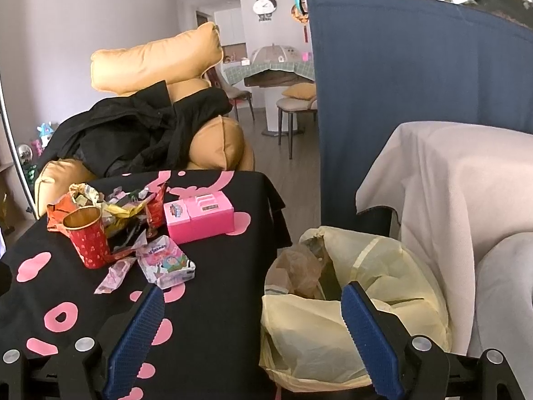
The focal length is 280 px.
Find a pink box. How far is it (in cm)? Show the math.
Position in the image: (197, 217)
Endpoints: (167, 224), (233, 210)
Size in the image = √((233 − 167)² + (224 − 210)²) = 67 px
Physical size ≈ 10.8 cm
Depth = focal length × physical size ÷ size in the image = 280 × 10.8 ÷ 67 = 45.1 cm
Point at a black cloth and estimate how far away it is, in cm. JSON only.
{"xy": [142, 131], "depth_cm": 85.8}
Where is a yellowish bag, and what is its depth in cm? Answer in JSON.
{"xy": [309, 351], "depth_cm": 25.3}
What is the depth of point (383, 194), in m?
0.553
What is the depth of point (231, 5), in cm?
436.6
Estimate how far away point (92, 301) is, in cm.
33.5
